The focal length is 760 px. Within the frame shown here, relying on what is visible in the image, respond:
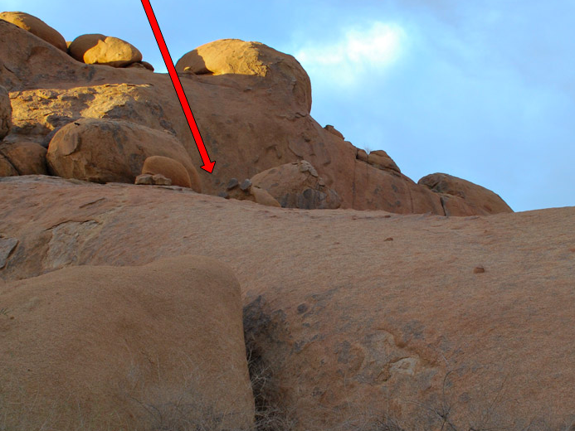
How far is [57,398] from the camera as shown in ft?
14.6

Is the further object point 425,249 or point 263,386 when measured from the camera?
point 425,249

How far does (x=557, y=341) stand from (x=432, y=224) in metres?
3.64

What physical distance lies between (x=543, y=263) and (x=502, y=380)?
1.76 meters

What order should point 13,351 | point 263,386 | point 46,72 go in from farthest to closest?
1. point 46,72
2. point 263,386
3. point 13,351

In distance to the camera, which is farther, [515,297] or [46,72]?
[46,72]

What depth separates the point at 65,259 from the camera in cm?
961

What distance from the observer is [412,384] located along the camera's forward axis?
16.5ft

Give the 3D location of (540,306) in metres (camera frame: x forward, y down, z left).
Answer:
(5.30, 0.64, -1.78)

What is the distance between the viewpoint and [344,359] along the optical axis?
554 centimetres

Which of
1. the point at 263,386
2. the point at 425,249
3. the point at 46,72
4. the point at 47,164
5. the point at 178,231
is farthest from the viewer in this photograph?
the point at 46,72

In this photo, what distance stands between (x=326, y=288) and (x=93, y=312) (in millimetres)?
2079

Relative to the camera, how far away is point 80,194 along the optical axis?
37.8 ft

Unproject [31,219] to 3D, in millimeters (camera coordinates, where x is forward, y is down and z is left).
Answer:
(11126, 54, 3639)

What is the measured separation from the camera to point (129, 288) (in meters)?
5.53

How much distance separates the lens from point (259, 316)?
21.1ft

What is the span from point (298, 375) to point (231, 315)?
27.4 inches

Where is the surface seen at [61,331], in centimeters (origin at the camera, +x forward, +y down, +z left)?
(489, 73, 142)

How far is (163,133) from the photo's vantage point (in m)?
16.5

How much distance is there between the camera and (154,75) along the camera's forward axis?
2378 cm

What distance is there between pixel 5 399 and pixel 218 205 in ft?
20.4

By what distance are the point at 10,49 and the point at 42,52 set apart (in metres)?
1.01

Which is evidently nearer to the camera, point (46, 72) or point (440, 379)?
point (440, 379)
